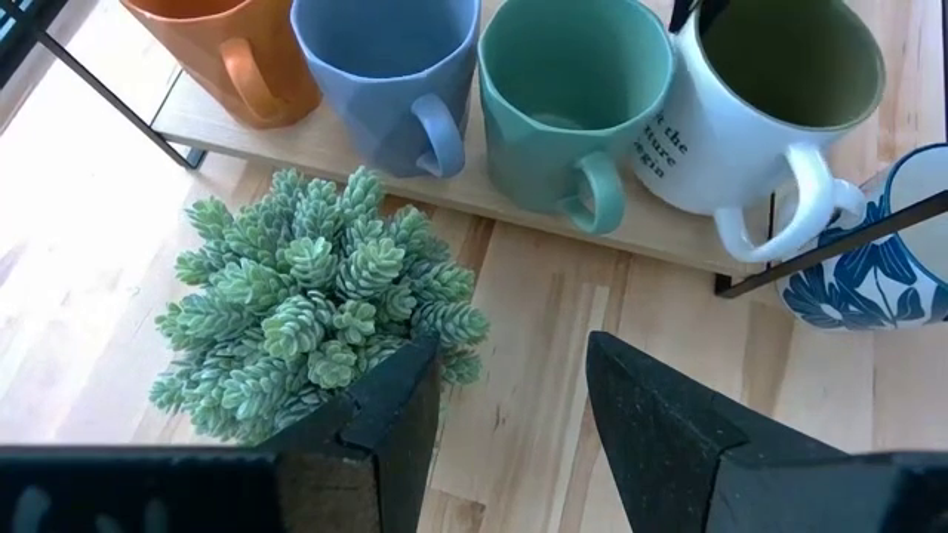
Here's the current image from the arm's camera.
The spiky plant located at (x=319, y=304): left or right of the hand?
left

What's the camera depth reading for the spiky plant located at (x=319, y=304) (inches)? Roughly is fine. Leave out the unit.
7

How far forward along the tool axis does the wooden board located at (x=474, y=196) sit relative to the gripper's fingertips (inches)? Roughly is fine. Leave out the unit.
8

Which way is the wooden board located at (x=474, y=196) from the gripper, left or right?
left

